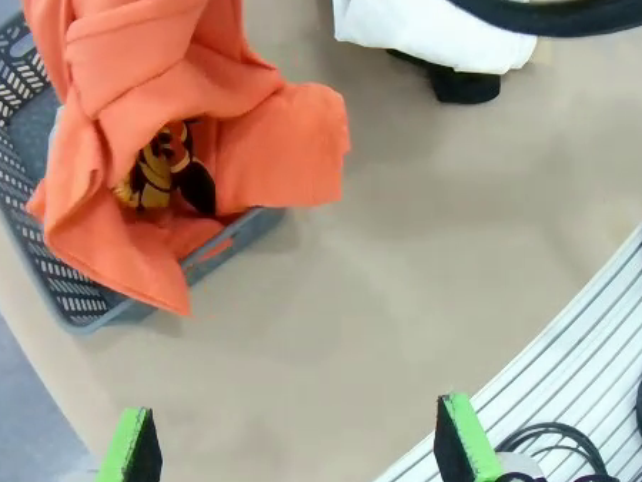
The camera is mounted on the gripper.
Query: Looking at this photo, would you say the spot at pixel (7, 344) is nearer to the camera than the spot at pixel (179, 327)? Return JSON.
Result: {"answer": false}
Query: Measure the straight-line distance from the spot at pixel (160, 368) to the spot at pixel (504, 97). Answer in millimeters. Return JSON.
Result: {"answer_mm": 467}
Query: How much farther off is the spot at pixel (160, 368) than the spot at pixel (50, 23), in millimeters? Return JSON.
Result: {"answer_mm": 216}
